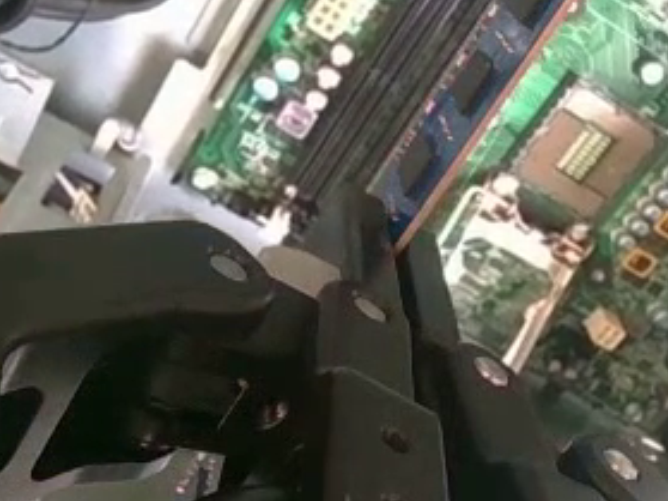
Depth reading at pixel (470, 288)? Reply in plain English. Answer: Looks like 366 mm.
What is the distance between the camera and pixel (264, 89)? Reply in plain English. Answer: About 318 mm from the camera.
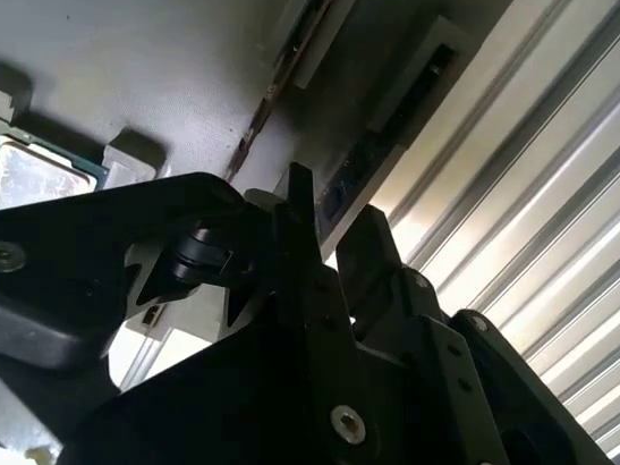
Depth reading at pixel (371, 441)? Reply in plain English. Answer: Looks like 63 mm.
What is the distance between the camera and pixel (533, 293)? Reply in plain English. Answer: About 199 mm from the camera.
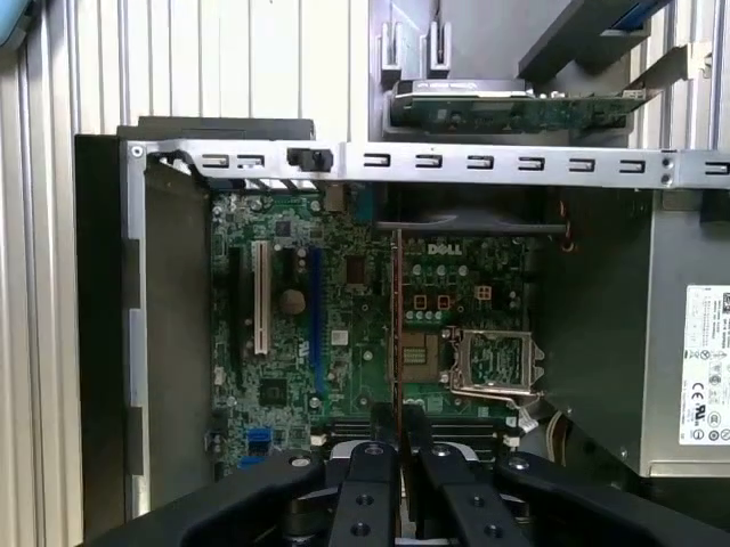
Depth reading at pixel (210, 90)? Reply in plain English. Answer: Looks like 354 mm.
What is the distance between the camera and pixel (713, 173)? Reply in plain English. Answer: About 193 mm from the camera.
